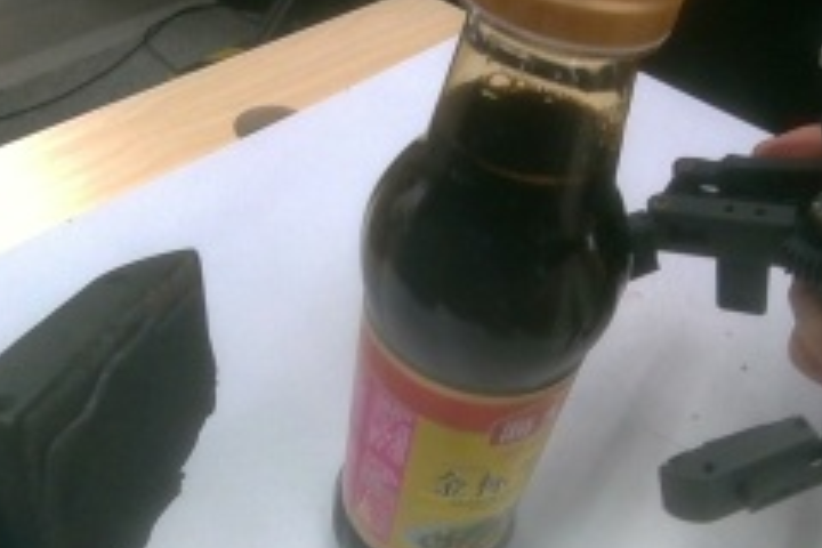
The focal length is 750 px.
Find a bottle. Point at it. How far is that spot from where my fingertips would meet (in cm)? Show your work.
Where the fingertips would meet: pixel (515, 289), depth ≈ 11.4 cm
Bottle: pixel (494, 231), depth ≈ 15.3 cm
Forward = object depth - fingertip depth = 15.3 - 11.4 = 3.9 cm
Right of the fingertips ≈ -0.1 cm
Down from the fingertips ≈ -0.9 cm
Total distance = sqrt(forward^2 + right^2 + down^2) = sqrt(3.9^2 + (-0.1)^2 + (-0.9)^2) = 4.0 cm
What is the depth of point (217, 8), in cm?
190.1
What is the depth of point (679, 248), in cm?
26.2
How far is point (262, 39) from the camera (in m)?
1.488
